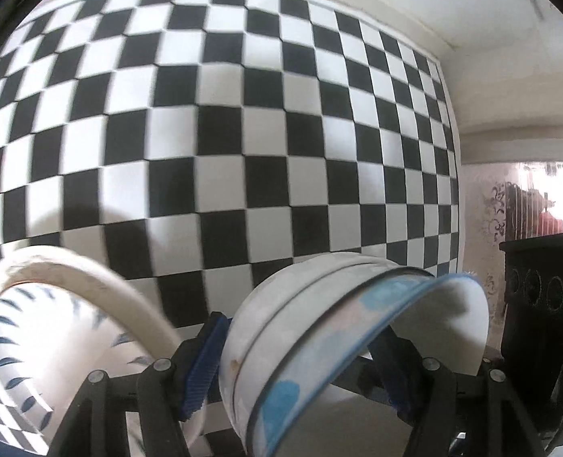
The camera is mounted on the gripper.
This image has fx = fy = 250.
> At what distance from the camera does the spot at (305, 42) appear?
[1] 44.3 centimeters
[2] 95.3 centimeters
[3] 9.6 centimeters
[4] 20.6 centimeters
4
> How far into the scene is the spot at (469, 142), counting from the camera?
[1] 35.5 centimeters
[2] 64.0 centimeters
1
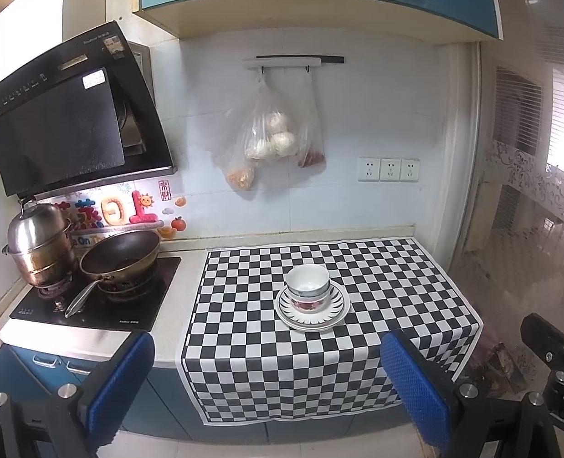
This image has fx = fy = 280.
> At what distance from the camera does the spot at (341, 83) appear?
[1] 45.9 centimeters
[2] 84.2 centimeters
2
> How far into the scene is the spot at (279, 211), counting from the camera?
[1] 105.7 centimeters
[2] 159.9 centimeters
1
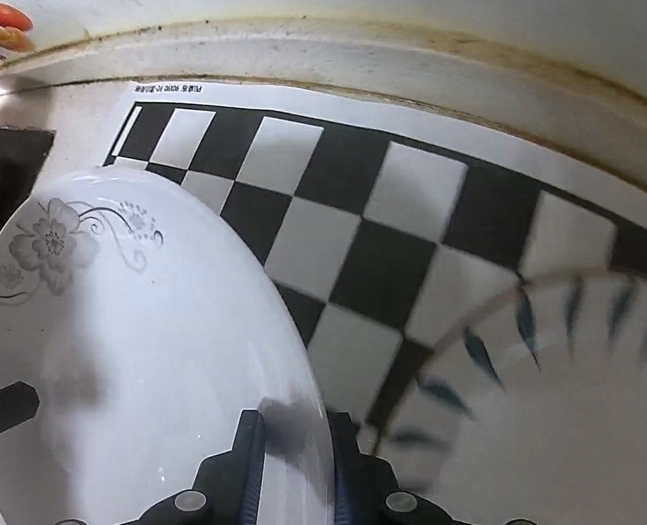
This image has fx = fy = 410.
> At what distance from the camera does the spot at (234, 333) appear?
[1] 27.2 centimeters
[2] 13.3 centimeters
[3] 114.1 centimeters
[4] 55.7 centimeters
2
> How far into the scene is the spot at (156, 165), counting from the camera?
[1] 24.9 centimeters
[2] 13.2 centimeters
1
